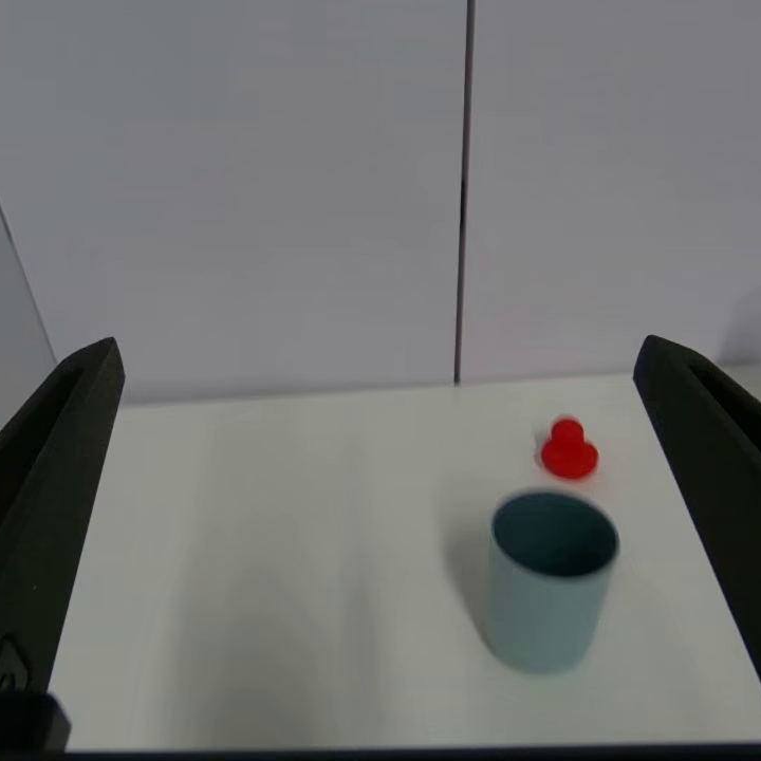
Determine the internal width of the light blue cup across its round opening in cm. 6.7
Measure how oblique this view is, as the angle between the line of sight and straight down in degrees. 55
